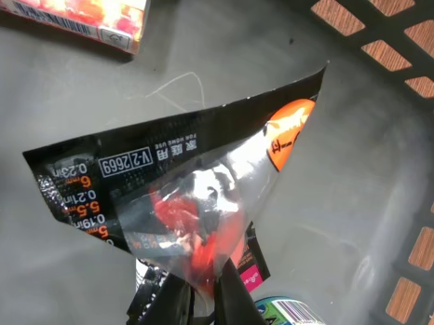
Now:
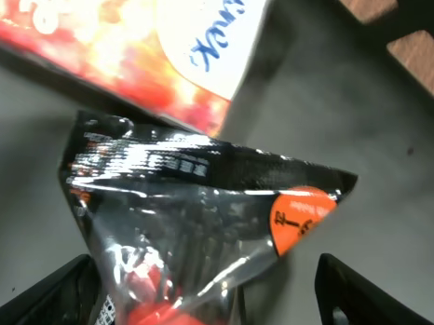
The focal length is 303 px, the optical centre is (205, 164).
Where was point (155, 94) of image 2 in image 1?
[93, 12]
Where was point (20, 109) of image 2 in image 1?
[0, 50]
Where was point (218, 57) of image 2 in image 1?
out of view
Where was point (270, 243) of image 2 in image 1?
moved
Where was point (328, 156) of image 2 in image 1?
[231, 53]
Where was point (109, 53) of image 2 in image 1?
out of view
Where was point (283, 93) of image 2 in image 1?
[189, 11]
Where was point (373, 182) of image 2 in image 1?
[268, 67]
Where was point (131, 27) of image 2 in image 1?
out of view
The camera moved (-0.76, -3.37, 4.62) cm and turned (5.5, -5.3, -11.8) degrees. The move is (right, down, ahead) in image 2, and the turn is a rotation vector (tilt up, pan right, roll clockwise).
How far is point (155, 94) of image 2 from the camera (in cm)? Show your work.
In image 1: (93, 12)
Lens distortion: small
Without the rotation = (93, 12) rotated by (-5.5, 5.3, 11.8) degrees = (156, 34)
Parallax in y = 34 - 94 = -60 px
Pixels from centre = 34 - 164 = -130 px
Depth = (focal length * move down - pixels from centre * move ahead) / parallax = (303 * (-3.37) - (-130) * 4.62) / (-60) = (-1021.11 - (-600.6)) / (-60) = -420.51 / (-60) = 7.0 cm
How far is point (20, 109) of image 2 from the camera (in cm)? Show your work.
In image 1: (0, 50)
Lens distortion: small
Without the rotation = (0, 50) rotated by (-5.5, 5.3, 11.8) degrees = (66, 54)
Parallax in y = 54 - 109 = -55 px
Pixels from centre = 54 - 164 = -110 px
Depth = (focal length * move down - pixels from centre * move ahead) / parallax = (303 * (-3.37) - (-110) * 4.62) / (-55) = (-1021.11 - (-508.2)) / (-55) = -512.91 / (-55) = 9.3 cm
